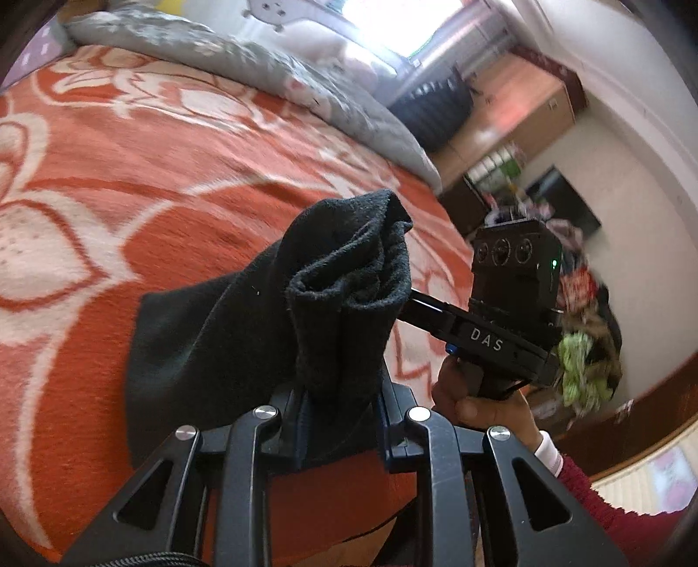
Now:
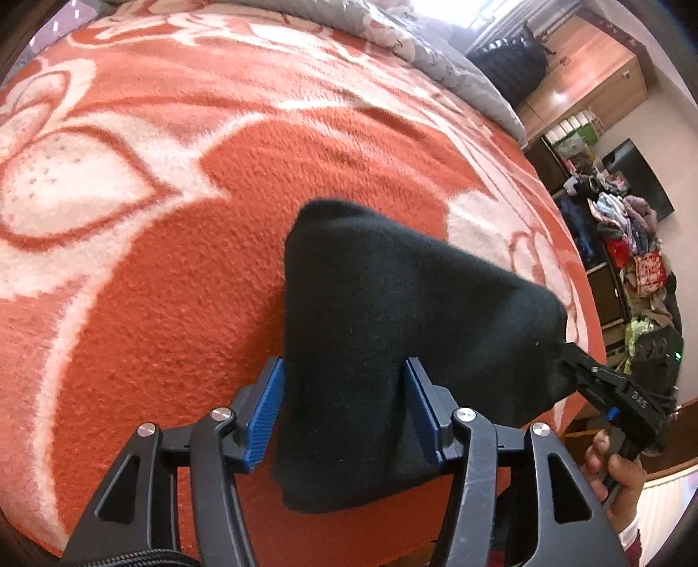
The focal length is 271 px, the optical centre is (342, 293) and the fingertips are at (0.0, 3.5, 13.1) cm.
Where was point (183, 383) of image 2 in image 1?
[116, 410]
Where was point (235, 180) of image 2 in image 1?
[146, 266]
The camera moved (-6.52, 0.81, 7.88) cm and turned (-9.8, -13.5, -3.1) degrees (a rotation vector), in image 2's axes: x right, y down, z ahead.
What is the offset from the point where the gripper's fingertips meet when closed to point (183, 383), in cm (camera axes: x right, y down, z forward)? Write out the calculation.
Match in image 1: (116, 410)
Lens distortion: too large to triangulate
Estimated depth ~ 12.7 cm
Right of the camera ~ -9.0 cm
Down from the camera ~ 5.1 cm
Offset = (right, down, depth) - fingertips = (-9.0, 5.1, 12.7) - (0.0, 3.5, 13.1) = (-9.0, 1.6, -0.4) cm
Between the fingers? no
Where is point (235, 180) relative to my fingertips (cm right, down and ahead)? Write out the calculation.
Match in image 1: (146, 266)
Lens distortion: too large to triangulate
Estimated depth ~ 19.6 cm
Right of the camera ~ -8.8 cm
Down from the camera ~ -9.3 cm
Offset = (right, down, depth) - fingertips = (-8.8, -9.3, 19.6) - (0.0, 3.5, 13.1) = (-8.8, -12.8, 6.5) cm
Between the fingers? no
